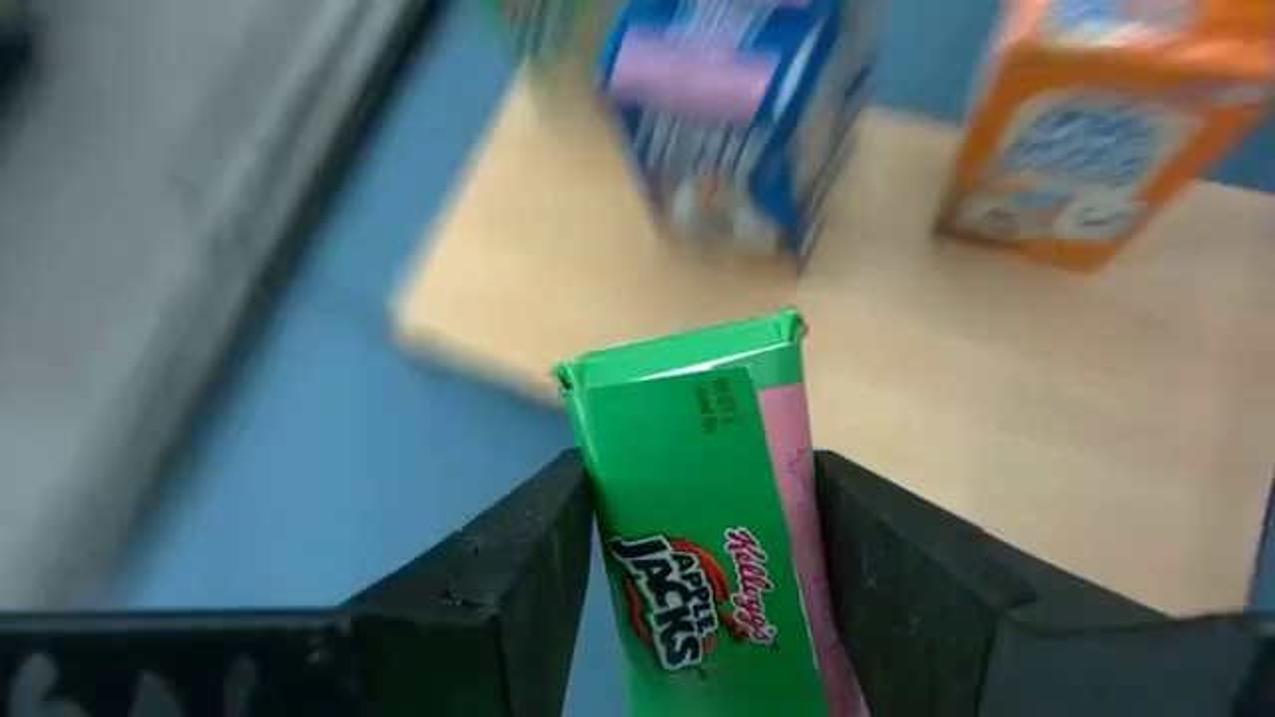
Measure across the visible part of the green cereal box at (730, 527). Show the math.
Actual span ≈ 3.2 cm
Endpoints: (604, 548), (814, 514)
Span in the image = √((814 - 604)² + (548 - 514)²) = 213 px
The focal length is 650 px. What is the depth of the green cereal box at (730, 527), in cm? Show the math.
Depth = focal length · actual span / span in the image = 650 · 3.2 / 213 = 9.8 cm
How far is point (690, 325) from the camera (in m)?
0.32
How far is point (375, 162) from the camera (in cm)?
44.6
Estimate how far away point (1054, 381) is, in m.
0.28
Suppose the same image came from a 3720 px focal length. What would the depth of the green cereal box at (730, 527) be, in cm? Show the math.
Depth = focal length · actual span / span in the image = 3720 · 3.2 / 213 = 55.9 cm
